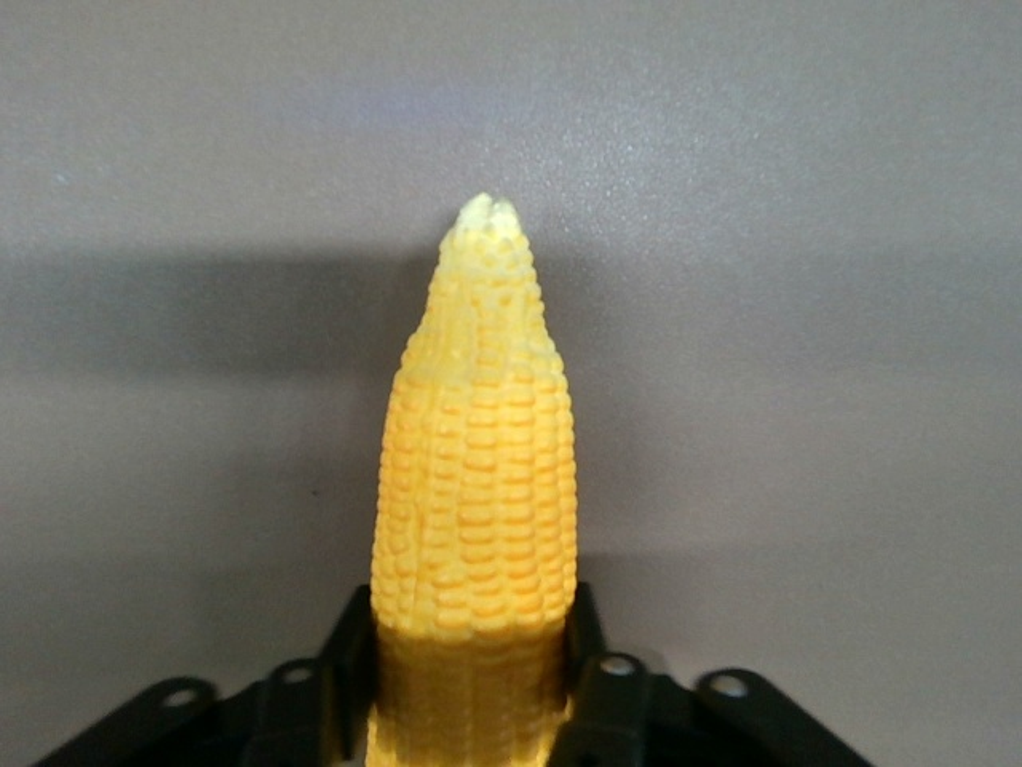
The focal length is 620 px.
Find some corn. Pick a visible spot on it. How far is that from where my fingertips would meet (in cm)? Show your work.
Where the fingertips would meet: at (474, 611), depth ≈ 16.4 cm
Corn: at (473, 547), depth ≈ 12.3 cm
Forward = object depth - fingertip depth = 12.3 - 16.4 = -4.1 cm
Right of the fingertips ≈ 0.2 cm
Down from the fingertips ≈ -2.8 cm
Total distance = sqrt(forward^2 + right^2 + down^2) = sqrt((-4.1)^2 + 0.2^2 + (-2.8)^2) = 5.0 cm
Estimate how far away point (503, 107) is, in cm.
13.5
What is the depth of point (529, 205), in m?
0.140
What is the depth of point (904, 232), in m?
0.144
